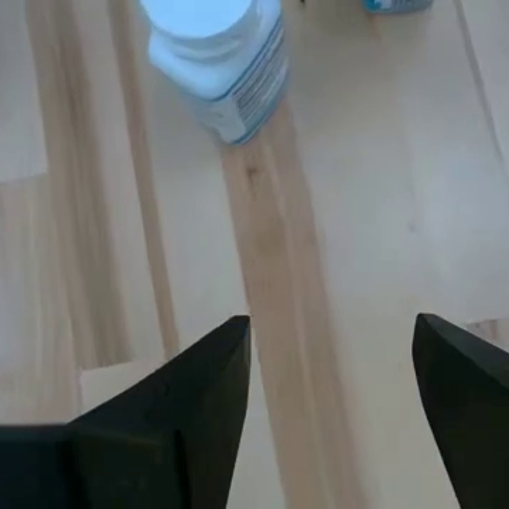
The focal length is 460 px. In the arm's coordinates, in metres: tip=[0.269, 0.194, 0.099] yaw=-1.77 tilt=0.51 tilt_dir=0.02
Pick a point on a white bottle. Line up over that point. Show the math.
White bottle: pixel (218, 44)
Where the gripper would land: (342, 329)
Gap right in the picture ≈ -0.037 m
Gap up in the picture ≈ 0.092 m
Picture right, in the arm's axes = (cos(yaw), sin(yaw)) = (cos(-1.77), sin(-1.77)) = (-0.198, -0.980)
Picture up, in the arm's axes = (-sin(yaw), cos(yaw)) = (0.980, -0.198)
Move = gap right × picture right + gap up × picture up = -0.037 × (-0.198, -0.980) + 0.092 × (0.980, -0.198) = (0.097, 0.018) m
Goal = tip + move = (0.269, 0.194) + (0.097, 0.018) = (0.366, 0.212) m
Length of the move = √(0.097² + 0.018²) = 0.099 m
Already lined up (within 0.02 m)? 0.099 ≥ 0.02, so no
